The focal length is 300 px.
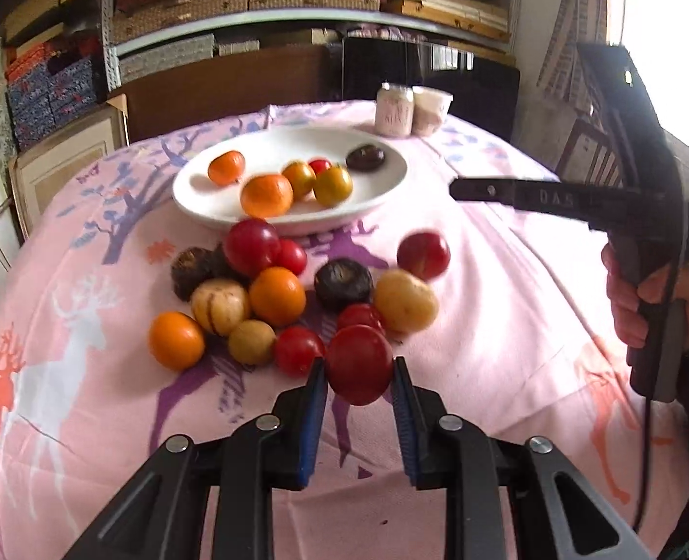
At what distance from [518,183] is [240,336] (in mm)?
175

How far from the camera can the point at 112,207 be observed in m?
0.306

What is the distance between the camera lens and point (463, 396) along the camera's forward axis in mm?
161

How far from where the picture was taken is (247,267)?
18.2 centimetres

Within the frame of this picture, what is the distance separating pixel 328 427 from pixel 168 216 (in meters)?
0.273

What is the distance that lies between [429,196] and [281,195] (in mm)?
175

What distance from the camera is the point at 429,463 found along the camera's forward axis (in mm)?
61

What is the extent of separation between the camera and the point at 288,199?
9.74 inches

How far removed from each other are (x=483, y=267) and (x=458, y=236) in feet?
0.147

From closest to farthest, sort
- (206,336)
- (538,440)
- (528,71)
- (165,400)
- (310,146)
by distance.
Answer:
(538,440) < (165,400) < (206,336) < (310,146) < (528,71)

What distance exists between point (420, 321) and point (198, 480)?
0.147 metres

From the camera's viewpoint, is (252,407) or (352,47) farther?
(352,47)

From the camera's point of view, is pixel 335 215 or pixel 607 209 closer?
pixel 607 209

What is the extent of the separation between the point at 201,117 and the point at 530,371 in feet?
4.066

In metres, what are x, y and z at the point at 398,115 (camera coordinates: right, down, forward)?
(0.086, -0.274, 0.438)

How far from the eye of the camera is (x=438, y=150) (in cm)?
43.2

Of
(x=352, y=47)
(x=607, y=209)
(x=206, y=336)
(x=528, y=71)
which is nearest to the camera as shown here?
(x=607, y=209)

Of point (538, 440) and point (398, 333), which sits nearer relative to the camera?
point (538, 440)

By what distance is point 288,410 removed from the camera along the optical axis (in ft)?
0.273

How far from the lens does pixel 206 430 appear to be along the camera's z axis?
0.142 meters

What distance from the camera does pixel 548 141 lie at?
1.195 meters

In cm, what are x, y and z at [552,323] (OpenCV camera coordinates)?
(16.7, 3.3, 19.8)

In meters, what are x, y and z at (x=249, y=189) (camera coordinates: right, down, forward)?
(-0.081, -0.077, 0.237)
